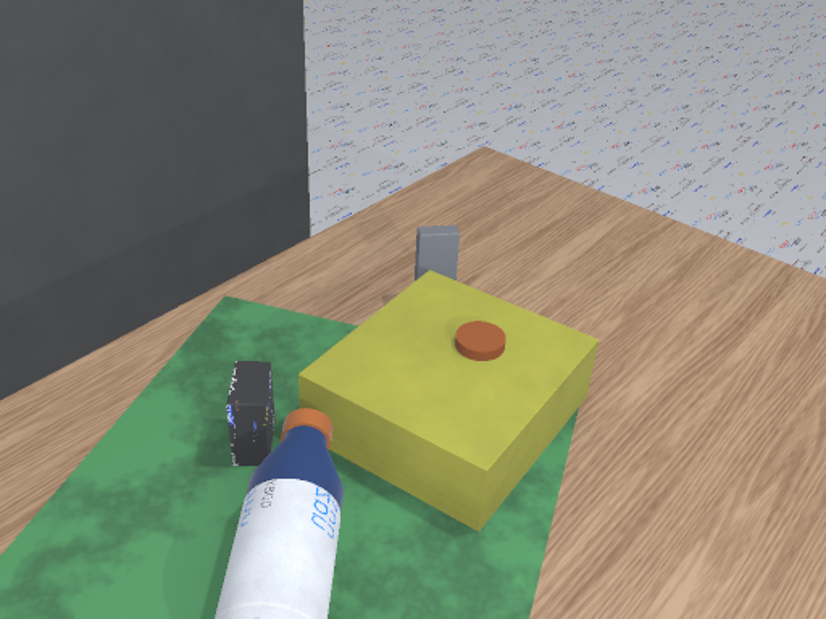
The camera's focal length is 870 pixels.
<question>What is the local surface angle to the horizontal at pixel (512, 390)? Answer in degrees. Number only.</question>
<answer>0</answer>
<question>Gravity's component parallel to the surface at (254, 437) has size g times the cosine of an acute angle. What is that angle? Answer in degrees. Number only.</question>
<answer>0</answer>
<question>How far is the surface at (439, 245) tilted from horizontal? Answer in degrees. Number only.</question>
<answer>90</answer>
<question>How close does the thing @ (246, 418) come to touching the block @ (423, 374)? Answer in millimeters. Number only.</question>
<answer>18</answer>
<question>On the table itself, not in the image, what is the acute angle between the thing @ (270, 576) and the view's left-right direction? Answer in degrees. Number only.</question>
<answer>88</answer>
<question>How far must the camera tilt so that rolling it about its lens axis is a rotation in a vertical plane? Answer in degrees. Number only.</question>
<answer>36</answer>
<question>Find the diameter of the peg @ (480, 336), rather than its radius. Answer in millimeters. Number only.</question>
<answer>32</answer>
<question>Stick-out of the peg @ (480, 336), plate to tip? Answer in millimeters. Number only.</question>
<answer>7</answer>
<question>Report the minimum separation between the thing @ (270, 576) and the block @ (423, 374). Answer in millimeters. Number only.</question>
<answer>5</answer>
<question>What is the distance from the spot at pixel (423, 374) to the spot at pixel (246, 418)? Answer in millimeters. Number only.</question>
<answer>110</answer>
